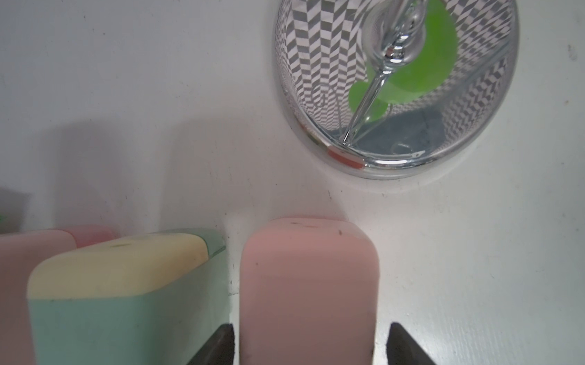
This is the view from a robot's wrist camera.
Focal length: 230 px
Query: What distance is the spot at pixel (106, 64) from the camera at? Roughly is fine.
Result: 18cm
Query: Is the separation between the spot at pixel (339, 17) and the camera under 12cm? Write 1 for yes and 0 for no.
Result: 0
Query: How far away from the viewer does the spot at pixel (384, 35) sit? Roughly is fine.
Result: 15cm
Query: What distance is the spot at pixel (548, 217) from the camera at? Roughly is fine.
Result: 16cm
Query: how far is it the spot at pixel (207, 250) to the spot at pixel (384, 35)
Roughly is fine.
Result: 17cm
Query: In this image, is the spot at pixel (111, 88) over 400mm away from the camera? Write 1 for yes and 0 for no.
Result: 0
